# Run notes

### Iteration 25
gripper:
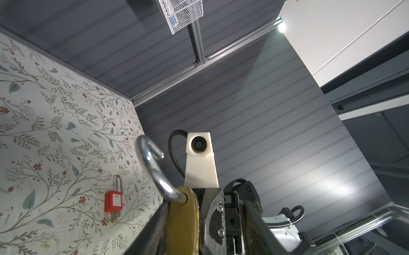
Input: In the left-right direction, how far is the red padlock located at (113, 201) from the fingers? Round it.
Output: left: 24 centimeters

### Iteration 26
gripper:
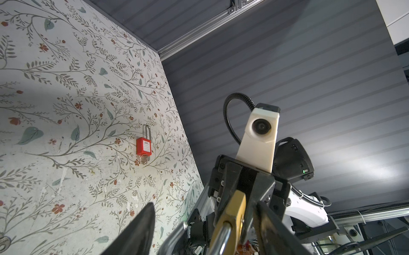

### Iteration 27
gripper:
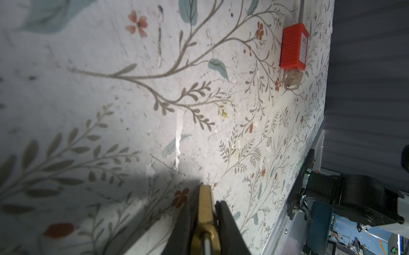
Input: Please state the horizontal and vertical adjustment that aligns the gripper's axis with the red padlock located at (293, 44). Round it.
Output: right: 11 centimeters and up: 9 centimeters

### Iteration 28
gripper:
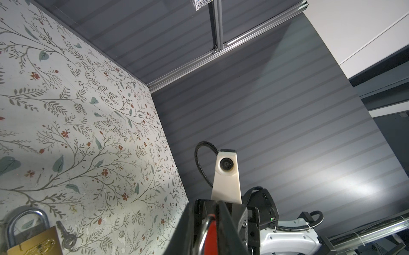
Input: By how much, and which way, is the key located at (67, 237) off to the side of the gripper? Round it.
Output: left: 21 centimeters
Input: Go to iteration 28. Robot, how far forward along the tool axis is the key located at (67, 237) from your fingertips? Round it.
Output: 7 centimeters
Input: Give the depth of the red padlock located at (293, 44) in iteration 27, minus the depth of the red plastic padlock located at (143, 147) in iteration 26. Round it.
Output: -23 centimeters
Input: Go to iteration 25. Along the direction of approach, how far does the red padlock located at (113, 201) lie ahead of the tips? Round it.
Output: 20 centimeters
